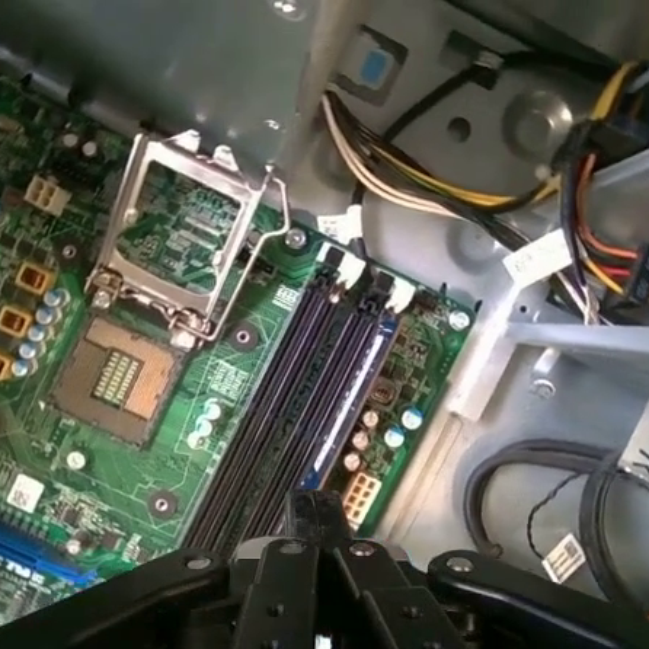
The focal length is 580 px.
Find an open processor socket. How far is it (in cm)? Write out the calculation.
Position in the image: (118, 373)
Opposite edges: (69, 358), (163, 402)
Apparent size = sqrt((163 - 69)^2 + (402 - 358)^2) = 104 px
True size ≈ 4.0 cm
Distance from the camera = focal length * true size / apparent size = 580 * 4.0 / 104 = 22.3 cm
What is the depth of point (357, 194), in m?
0.224
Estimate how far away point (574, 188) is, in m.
0.183
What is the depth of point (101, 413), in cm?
22.5
